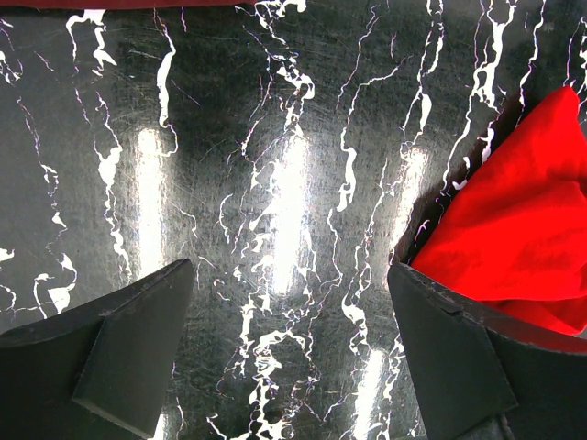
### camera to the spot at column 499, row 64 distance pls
28.8 cm

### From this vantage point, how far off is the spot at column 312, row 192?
28.8 cm

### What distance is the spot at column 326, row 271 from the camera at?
31.6 cm

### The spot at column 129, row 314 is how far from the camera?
9.3 cm

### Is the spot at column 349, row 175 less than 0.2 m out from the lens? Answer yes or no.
no

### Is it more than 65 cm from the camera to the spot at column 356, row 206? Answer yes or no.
no

